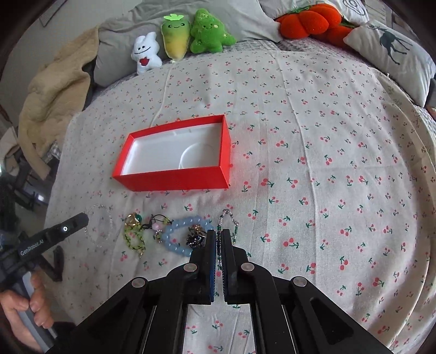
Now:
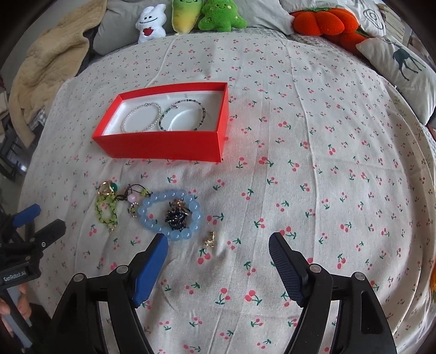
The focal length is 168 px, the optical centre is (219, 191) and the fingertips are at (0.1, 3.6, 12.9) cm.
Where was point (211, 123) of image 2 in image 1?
[215, 156]
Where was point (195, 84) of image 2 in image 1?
[197, 119]
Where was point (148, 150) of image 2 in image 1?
[165, 184]
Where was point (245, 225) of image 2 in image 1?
[253, 241]
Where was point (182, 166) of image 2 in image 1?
[195, 195]
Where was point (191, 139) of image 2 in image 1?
[200, 173]
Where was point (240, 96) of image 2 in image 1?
[239, 122]
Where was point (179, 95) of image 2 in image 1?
[184, 130]
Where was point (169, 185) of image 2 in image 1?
[186, 213]
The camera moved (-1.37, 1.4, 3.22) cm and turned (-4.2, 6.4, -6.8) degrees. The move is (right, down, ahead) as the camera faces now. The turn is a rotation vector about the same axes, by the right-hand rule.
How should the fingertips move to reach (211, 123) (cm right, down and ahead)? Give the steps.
Same point in image 1: (215, 156)
Lens distortion: too large to triangulate
Estimated depth ~ 17.8 cm
Right of the camera ~ -0.8 cm
Down from the camera ~ -7.7 cm
Offset = (right, down, depth) - fingertips = (-0.8, -7.7, 17.8) - (0.1, 3.6, 12.9) = (-0.9, -11.3, 4.9) cm
If I closed now, would that point be between the fingertips? no
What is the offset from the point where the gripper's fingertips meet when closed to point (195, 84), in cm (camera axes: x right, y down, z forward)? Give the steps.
Same point in image 1: (197, 119)
Lens distortion: too large to triangulate
Estimated depth ~ 19.0 cm
Right of the camera ~ -3.1 cm
Down from the camera ~ -14.4 cm
Offset = (right, down, depth) - fingertips = (-3.1, -14.4, 19.0) - (0.1, 3.6, 12.9) = (-3.2, -18.0, 6.1) cm
If I closed now, would that point be between the fingertips? no
